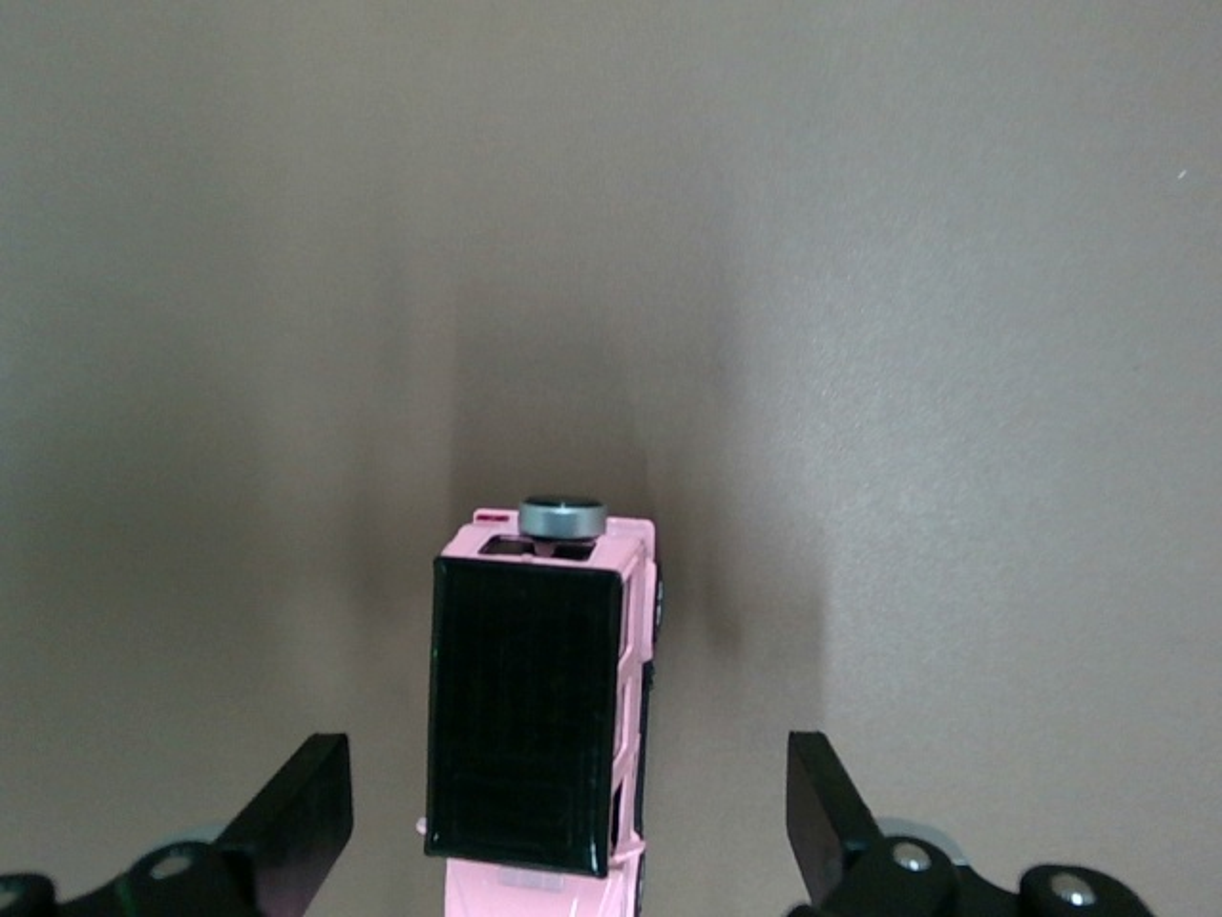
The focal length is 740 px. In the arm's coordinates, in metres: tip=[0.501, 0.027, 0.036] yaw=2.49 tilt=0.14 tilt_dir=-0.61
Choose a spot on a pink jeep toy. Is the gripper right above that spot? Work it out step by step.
Pink jeep toy: pixel (545, 587)
Going straight down, the gripper lands at: (570, 746)
Gap right in the image ≈ -0.002 m
Gap up in the image ≈ 0.039 m
Image right, in the arm's axes = (cos(yaw), sin(yaw)) = (cos(2.49), sin(2.49)) = (-0.795, 0.606)
Image up, in the arm's axes = (-sin(yaw), cos(yaw)) = (-0.606, -0.795)
Move = gap right × image right + gap up × image up = -0.002 × (-0.795, 0.606) + 0.039 × (-0.606, -0.795) = (-0.022, -0.032) m
Goal = tip + move = (0.501, 0.027) + (-0.022, -0.032) = (0.479, -0.005) m
Distance to move = √((-0.022)² + (-0.032)²) = 0.039 m
Lined up (within 0.02 m)? 0.039 ≥ 0.02, so no
